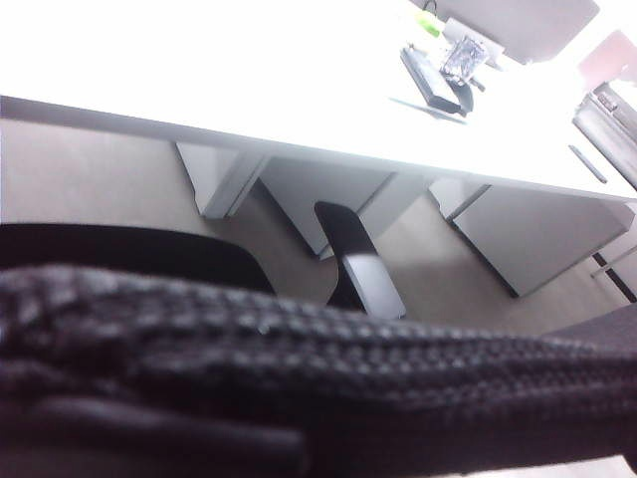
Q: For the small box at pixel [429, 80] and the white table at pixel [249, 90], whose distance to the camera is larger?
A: The small box
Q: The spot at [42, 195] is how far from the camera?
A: 1.23 meters
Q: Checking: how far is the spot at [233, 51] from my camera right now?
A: 0.59 meters
